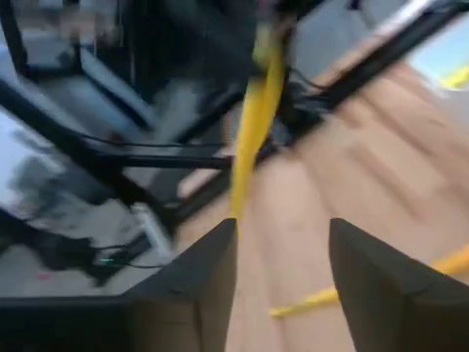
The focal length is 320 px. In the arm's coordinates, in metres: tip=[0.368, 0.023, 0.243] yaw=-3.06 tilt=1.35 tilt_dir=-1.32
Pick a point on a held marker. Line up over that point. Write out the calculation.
Held marker: pixel (256, 128)
Going straight down, the gripper lands: below the image
Error right in the image ≈ -0.007 m
Error up in the image ≈ 0.067 m
Image right, in the arm's axes = (cos(yaw), sin(yaw)) = (cos(-3.06), sin(-3.06)) = (-0.997, -0.082)
Image up, in the arm's axes = (-sin(yaw), cos(yaw)) = (0.082, -0.997)
Move = error right · image right + error up · image up = -0.007 · (-0.997, -0.082) + 0.067 · (0.082, -0.997) = (0.012, -0.066) m
New position = tip + move = (0.368, 0.023) + (0.012, -0.066) = (0.380, -0.043) m
Distance to move = √(0.012² + (-0.066)²) = 0.067 m
Lined up to begin with (within 0.02 m)? 0.067 ≥ 0.02, so no
